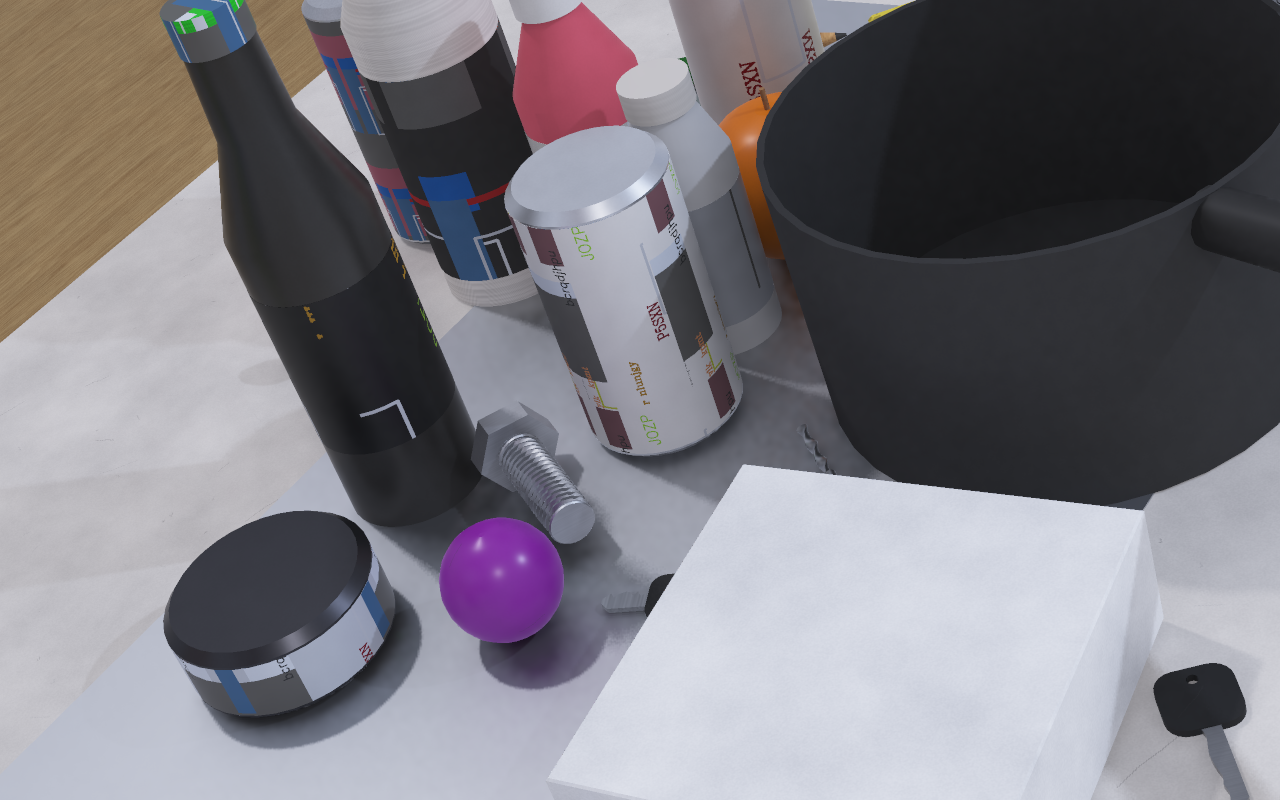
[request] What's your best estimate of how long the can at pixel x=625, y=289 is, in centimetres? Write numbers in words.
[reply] thirteen centimetres
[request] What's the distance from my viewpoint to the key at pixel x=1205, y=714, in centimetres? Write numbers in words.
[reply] sixty-five centimetres
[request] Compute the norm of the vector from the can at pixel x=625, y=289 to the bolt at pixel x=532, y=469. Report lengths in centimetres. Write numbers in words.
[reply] eight centimetres
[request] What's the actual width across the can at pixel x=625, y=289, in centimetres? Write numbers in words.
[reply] six centimetres
